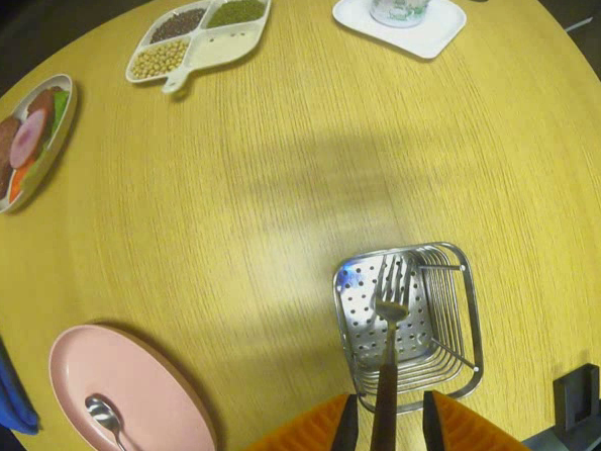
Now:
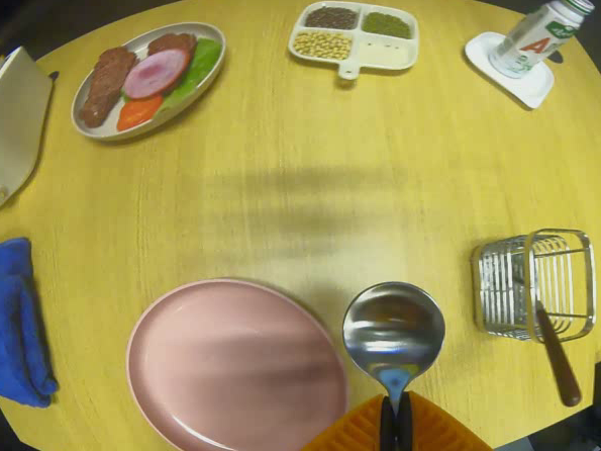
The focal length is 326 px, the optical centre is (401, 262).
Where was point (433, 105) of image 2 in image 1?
[280, 87]
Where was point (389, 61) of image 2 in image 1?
[228, 53]
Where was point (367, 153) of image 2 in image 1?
[197, 170]
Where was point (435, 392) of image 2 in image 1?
hidden
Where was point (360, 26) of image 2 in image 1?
[203, 24]
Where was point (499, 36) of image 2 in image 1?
out of view
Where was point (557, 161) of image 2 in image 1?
[470, 120]
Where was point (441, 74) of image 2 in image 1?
[299, 47]
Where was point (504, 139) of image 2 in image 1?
[382, 105]
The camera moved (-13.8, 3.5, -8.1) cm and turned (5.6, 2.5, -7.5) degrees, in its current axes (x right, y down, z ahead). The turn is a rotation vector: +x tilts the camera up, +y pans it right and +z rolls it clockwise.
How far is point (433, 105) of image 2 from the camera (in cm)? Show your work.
Match in image 1: (280, 87)
Lens distortion: too large to triangulate
Depth by eye: about 33.9 cm
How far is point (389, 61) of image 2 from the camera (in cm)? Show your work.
Match in image 1: (228, 53)
Lens distortion: too large to triangulate
Depth by eye: about 32.0 cm
